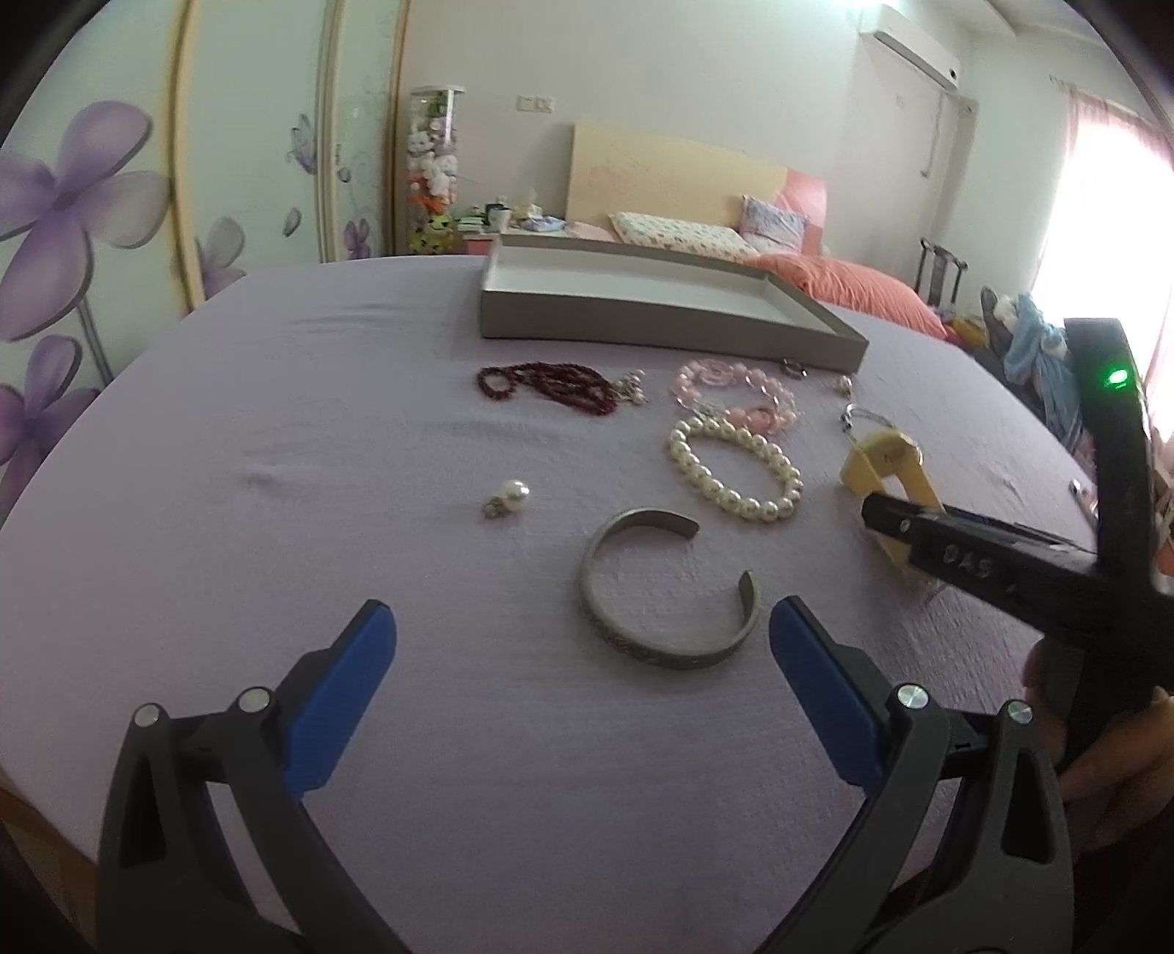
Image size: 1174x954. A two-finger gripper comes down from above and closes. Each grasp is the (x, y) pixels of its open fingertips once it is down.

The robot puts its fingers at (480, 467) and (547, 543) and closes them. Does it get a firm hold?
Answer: Yes

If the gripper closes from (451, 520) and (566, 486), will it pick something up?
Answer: No

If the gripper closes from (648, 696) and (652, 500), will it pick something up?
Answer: Yes

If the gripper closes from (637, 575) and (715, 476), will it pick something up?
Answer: No

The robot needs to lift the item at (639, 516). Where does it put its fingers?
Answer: [[560, 542], [776, 636]]

